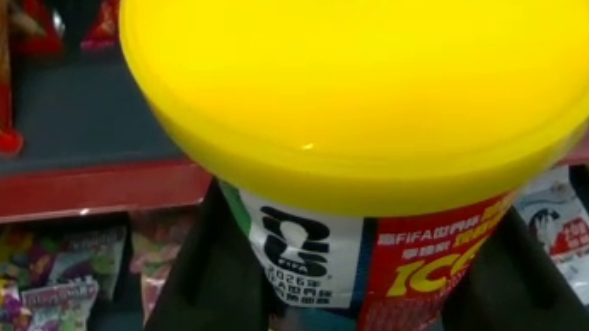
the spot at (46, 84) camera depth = 53 centimeters
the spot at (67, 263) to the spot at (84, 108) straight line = 44 centimeters
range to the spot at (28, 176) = 44 centimeters
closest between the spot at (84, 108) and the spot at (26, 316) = the spot at (84, 108)
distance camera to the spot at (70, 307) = 79 centimeters
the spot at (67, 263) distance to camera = 86 centimeters
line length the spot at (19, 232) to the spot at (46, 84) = 45 centimeters
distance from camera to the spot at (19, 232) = 89 centimeters
